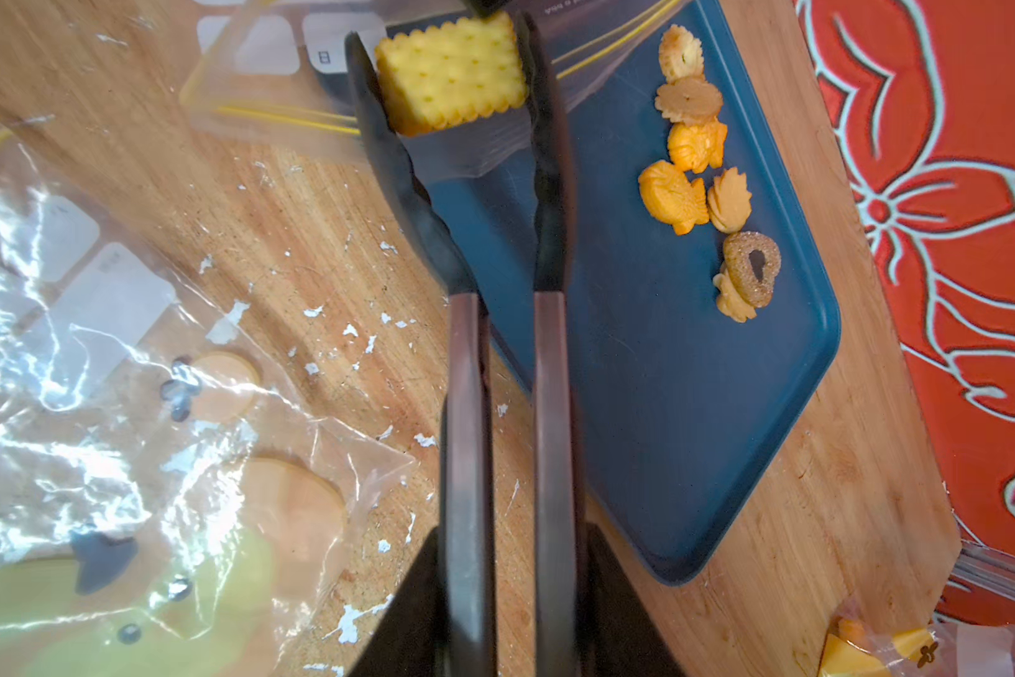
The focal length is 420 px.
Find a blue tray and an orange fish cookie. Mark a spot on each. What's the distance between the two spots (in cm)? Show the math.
Blue tray: at (692, 387), depth ≈ 29.5 cm
Orange fish cookie: at (675, 200), depth ≈ 26.2 cm
Difference in the image plane ≈ 11.7 cm
Depth difference = 29.5 - 26.2 = 3.3 cm
Total distance = √(difference in the image plane² + depth difference²) = √(11.7² + 3.3²) = 12.2 cm
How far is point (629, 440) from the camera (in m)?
0.27
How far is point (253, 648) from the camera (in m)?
0.18
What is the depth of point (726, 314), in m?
0.29
